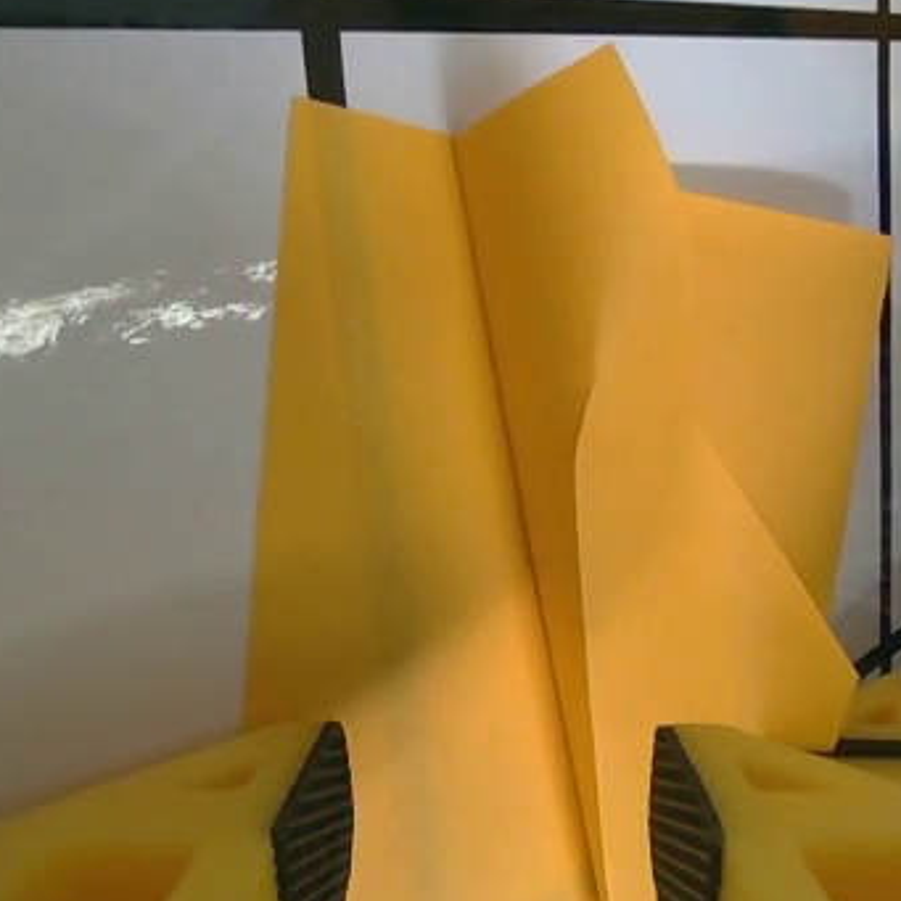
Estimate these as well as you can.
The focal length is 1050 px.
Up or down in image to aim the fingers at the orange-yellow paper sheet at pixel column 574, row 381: up
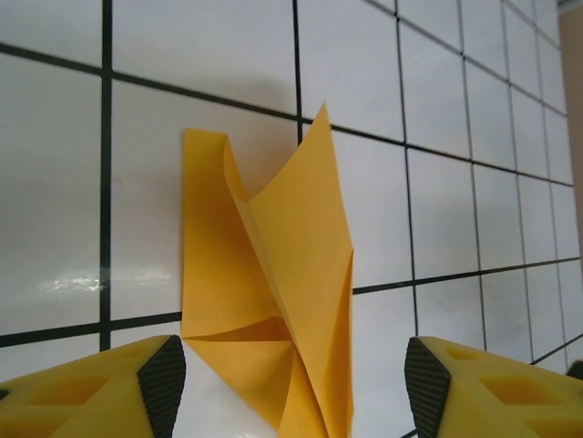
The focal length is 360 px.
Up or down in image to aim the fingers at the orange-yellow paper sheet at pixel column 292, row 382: down
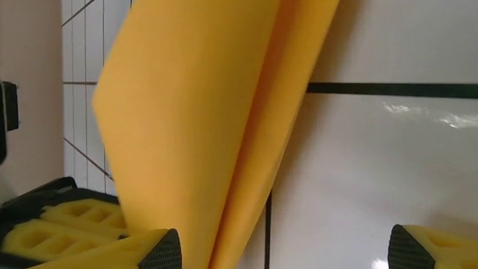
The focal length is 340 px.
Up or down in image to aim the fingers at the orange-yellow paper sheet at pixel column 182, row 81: up
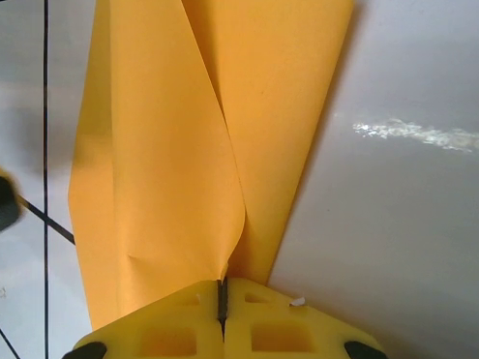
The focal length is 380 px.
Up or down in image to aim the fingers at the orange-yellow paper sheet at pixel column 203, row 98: up
